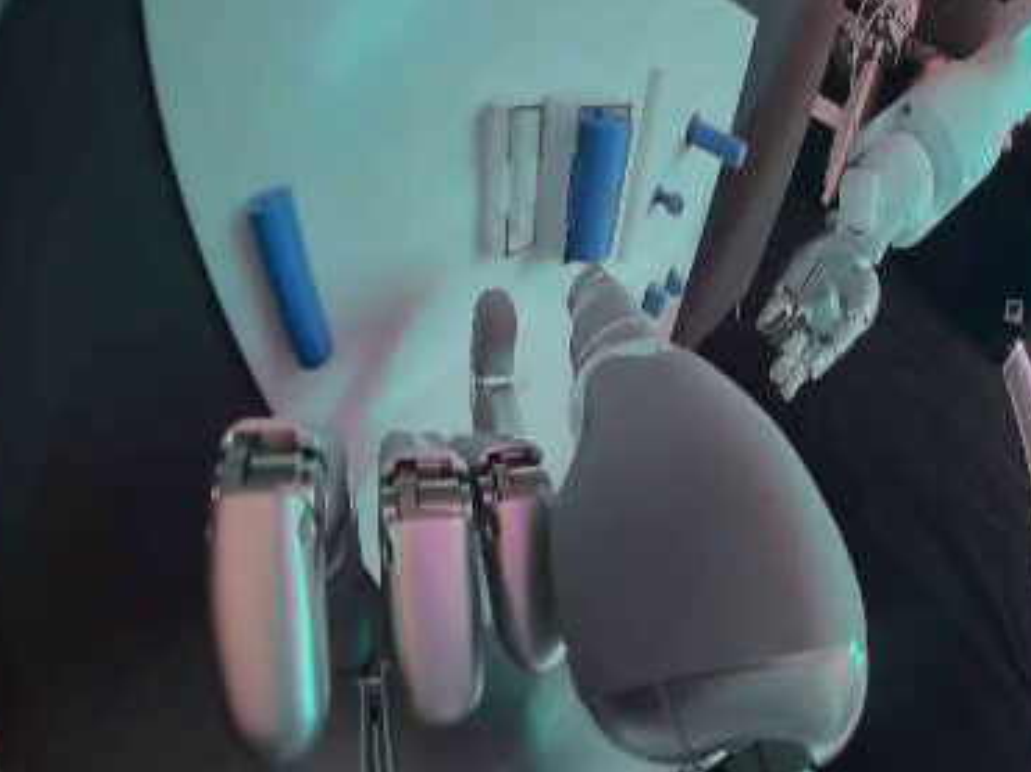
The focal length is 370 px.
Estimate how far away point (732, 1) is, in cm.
21.0
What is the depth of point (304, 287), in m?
0.096
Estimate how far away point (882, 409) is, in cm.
111.4
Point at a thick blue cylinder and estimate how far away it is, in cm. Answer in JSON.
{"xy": [273, 215], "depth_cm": 8.0}
